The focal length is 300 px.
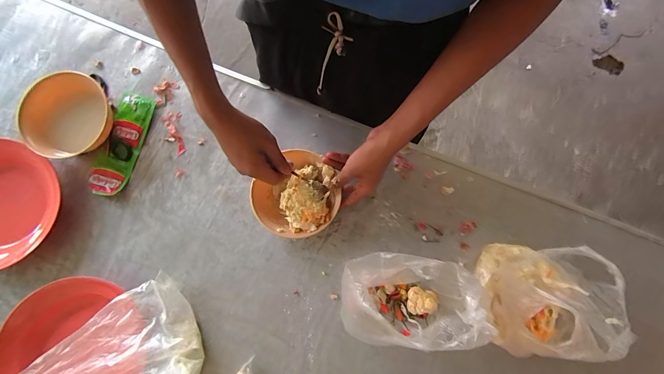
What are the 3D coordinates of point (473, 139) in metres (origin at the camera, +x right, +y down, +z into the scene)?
(0.655, -0.217, 1.390)

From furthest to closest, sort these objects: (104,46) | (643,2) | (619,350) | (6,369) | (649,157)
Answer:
1. (643,2)
2. (649,157)
3. (104,46)
4. (6,369)
5. (619,350)

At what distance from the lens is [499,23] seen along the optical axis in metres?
0.333

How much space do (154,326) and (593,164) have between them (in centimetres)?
175.8

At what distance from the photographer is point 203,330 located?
488 mm

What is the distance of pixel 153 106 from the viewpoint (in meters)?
0.553

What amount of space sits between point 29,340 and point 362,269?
0.500 meters

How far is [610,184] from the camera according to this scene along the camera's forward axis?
4.417 feet

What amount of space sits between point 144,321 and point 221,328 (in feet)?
0.371

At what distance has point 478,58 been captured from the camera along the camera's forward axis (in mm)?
355

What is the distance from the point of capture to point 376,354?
0.494 metres

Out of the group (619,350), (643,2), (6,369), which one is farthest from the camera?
(643,2)

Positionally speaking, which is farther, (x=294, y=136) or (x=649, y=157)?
(x=649, y=157)

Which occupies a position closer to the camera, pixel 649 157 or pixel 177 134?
pixel 177 134

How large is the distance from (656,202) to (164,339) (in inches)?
74.77

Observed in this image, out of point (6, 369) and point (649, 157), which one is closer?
point (6, 369)

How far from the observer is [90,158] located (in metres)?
0.517

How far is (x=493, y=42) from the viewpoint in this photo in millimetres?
344

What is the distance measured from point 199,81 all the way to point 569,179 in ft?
5.207

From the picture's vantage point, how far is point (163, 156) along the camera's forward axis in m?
0.547

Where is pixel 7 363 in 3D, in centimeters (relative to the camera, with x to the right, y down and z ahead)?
(-45.7, 24.8, 42.3)

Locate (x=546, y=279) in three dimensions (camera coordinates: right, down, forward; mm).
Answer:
(328, 141, 459)

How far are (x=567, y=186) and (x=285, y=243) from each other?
4.618ft
